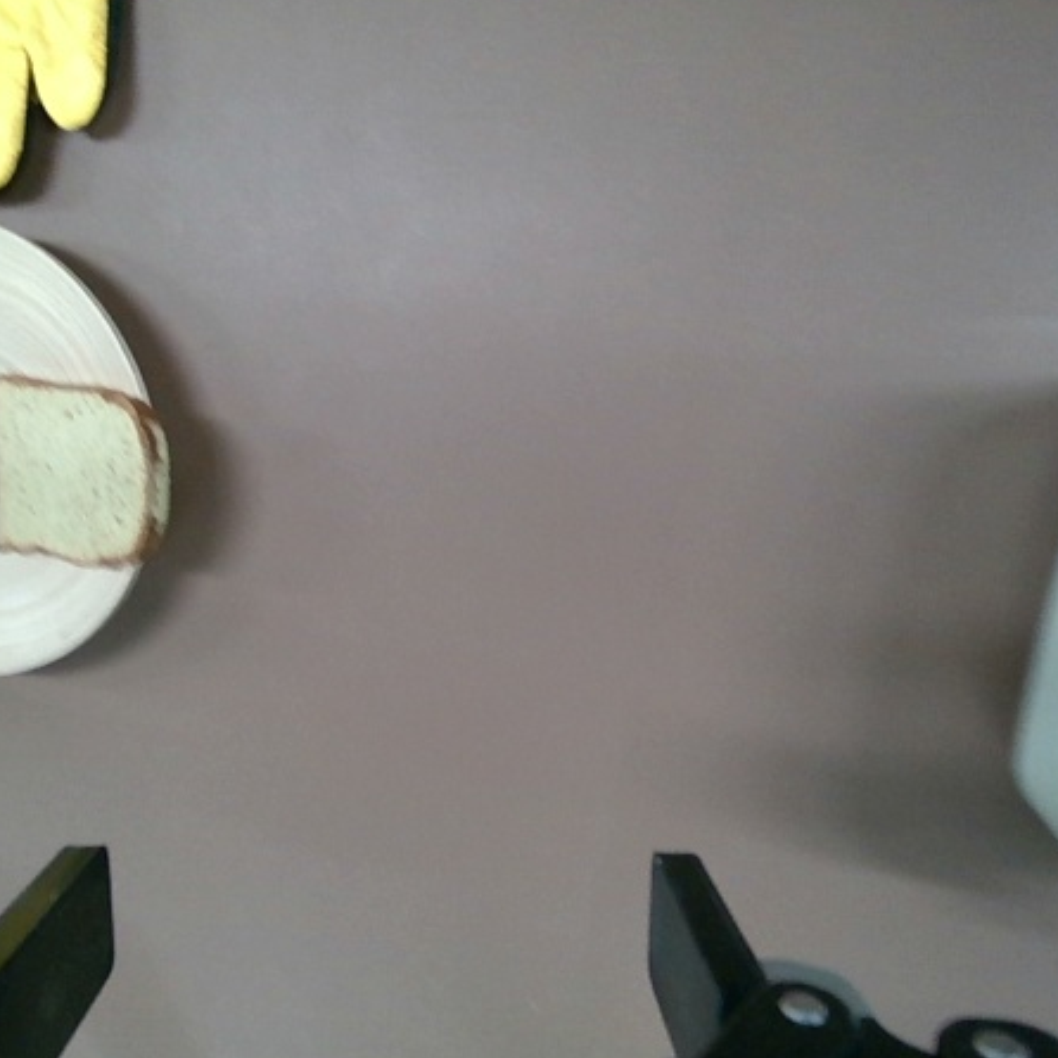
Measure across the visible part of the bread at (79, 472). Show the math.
Actual size ≈ 11.0 cm
Edge pixels: (79, 385), (79, 565)
Size in the image = 565 - 385 = 180 px
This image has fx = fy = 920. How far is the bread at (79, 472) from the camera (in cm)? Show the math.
Depth = focal length * actual size / size in the image = 920 * 11.0 / 180 = 56.2 cm
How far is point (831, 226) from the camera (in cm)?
48.2
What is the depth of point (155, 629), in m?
0.62
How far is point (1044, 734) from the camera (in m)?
0.46
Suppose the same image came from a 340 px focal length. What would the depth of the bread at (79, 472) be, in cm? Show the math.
Depth = focal length * actual size / size in the image = 340 * 11.0 / 180 = 20.8 cm
